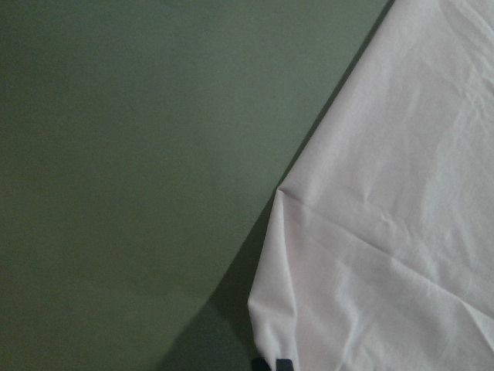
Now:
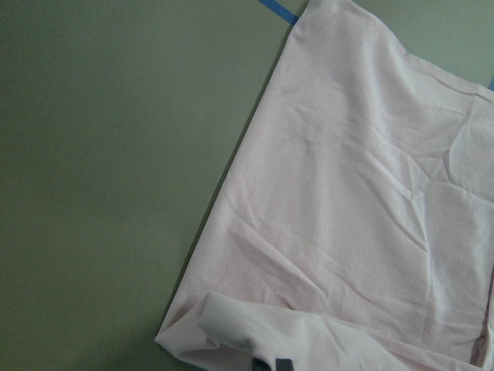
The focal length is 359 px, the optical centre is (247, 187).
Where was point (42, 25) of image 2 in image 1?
out of view
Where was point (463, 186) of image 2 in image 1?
out of view
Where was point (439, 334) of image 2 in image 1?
out of view
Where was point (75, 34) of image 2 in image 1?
out of view
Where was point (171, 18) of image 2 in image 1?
out of view
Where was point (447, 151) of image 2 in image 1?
out of view
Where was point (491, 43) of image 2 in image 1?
out of view
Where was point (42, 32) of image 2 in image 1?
out of view
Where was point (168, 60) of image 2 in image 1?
out of view
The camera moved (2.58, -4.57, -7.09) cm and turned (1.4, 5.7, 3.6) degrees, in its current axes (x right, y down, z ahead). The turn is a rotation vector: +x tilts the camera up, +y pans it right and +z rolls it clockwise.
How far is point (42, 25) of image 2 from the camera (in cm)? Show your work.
Match in image 1: out of view, so can't triangulate
Estimated depth: about 27.4 cm
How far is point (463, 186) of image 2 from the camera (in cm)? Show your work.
Match in image 1: out of view, so can't triangulate
Estimated depth: about 33.2 cm
